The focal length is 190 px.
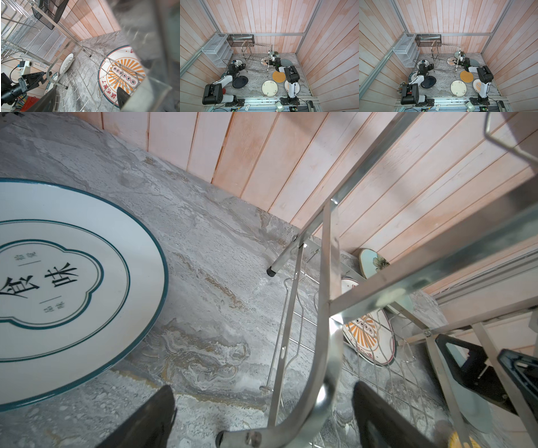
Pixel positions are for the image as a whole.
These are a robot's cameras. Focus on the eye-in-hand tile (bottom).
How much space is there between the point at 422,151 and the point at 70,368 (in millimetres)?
594

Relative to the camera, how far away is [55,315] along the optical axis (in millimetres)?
162

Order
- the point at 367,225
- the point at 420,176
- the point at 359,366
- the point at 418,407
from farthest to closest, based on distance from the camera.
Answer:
the point at 367,225 → the point at 420,176 → the point at 418,407 → the point at 359,366

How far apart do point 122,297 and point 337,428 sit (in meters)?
0.307

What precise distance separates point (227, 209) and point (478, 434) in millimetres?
718

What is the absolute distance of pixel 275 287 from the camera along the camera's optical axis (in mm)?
326

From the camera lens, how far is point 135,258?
0.710 feet

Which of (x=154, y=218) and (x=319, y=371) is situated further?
(x=154, y=218)

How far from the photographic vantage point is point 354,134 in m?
0.355

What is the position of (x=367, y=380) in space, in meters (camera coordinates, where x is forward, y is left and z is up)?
(0.331, -0.169, -0.163)

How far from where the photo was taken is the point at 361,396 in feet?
0.280

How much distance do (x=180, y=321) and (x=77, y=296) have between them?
0.096 metres

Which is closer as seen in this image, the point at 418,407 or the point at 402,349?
the point at 418,407

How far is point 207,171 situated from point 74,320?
32.4 cm

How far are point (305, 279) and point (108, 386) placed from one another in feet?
1.043

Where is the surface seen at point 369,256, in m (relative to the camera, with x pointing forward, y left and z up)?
(0.564, -0.292, 0.062)

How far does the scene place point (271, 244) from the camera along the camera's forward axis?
1.241ft

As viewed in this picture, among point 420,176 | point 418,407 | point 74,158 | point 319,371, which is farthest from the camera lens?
point 420,176

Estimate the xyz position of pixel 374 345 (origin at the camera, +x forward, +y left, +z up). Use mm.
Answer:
(381, -209, -123)

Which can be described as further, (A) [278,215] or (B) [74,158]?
(A) [278,215]

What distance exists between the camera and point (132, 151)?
0.307 meters

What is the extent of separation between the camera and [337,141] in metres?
0.360

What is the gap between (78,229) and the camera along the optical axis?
0.202m
